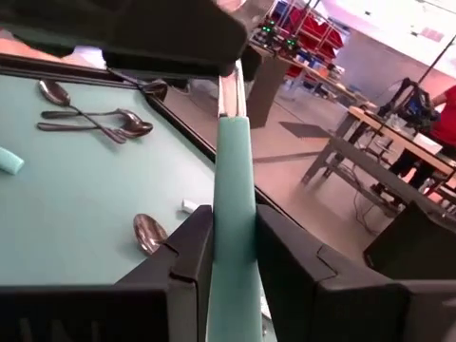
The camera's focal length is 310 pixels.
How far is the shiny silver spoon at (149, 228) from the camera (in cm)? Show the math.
Actual span: about 2.7 cm
Edge pixels: (138, 240), (157, 221)
Apparent span = sqrt((157 - 138)^2 + (240 - 221)^2) = 27 px
Depth = focal length * actual span / apparent span = 310 * 2.7 / 27 = 31.0 cm
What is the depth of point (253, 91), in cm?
352.5
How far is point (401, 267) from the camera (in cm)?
209.7
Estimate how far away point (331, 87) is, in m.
4.957
